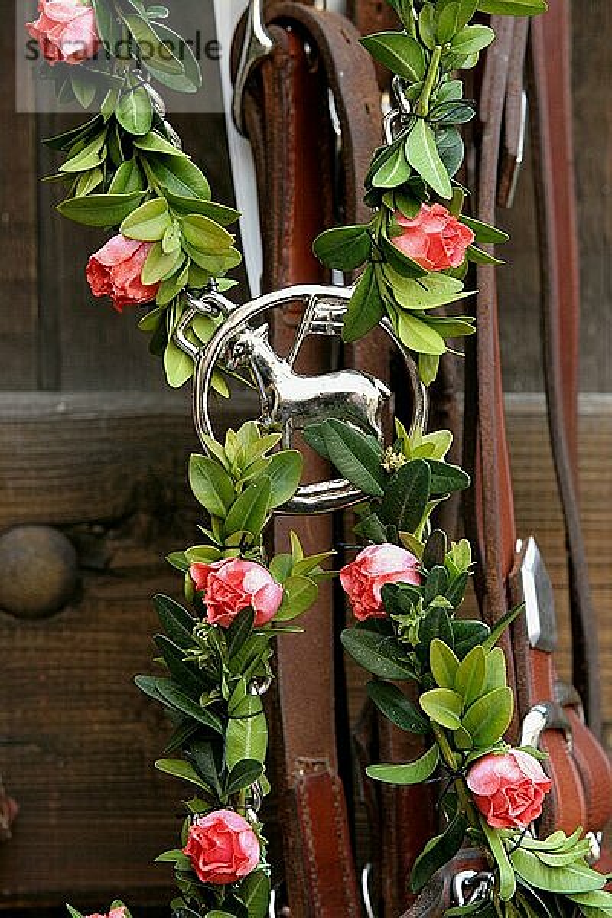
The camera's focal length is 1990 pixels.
Q: How long is the metal buckle at (537, 598) in reality? Answer in a sentence.
A: Measured along its longest side, the metal buckle at (537, 598) is about 57 millimetres.
Q: Give me the range from the camera to the green leaf at (556, 874). Answer in a sentence.
A: In camera coordinates, the green leaf at (556, 874) has a depth of 837 millimetres.
Q: How long does the silver horse figurine measure from end to end? Answer in a sentence.
A: Taking its longest dimension, the silver horse figurine measures about 74 millimetres.
Q: What's the real length of the green leaf at (556, 874), longest dimension? Answer in a sentence.
A: Along its longest axis, the green leaf at (556, 874) measures 39 millimetres.
Q: Determine whether the metal ring is narrower than 200 millimetres.
A: Yes
Q: What's the camera's distance to the metal ring? Answer in a sentence.
A: The camera depth at the metal ring is 879 millimetres.
Q: Tell me how far into the scene the metal buckle at (537, 598) sits, measured from the camera. Answer in a sentence.
A: The estimated depth of the metal buckle at (537, 598) from the camera is 974 millimetres.
